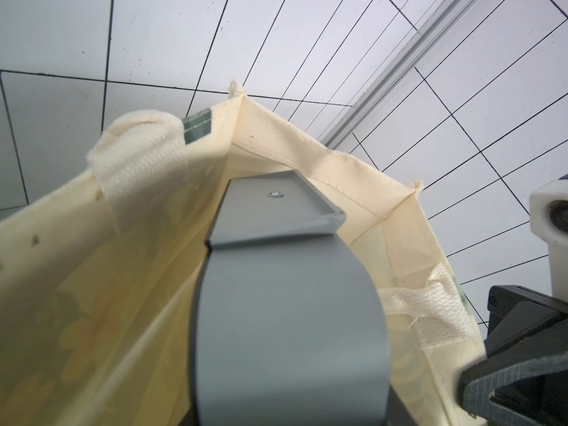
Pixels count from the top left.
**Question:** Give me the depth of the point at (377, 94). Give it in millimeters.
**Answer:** Around 479 mm.

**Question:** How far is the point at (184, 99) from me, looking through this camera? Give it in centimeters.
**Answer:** Roughly 26 cm from the viewpoint.

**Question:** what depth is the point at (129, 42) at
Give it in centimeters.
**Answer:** Its depth is about 19 cm.

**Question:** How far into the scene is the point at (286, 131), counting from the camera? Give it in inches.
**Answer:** Depth: 5 in.

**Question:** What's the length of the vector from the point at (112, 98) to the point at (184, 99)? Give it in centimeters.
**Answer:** About 7 cm, straight-line.

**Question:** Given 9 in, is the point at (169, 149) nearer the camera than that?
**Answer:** Yes.

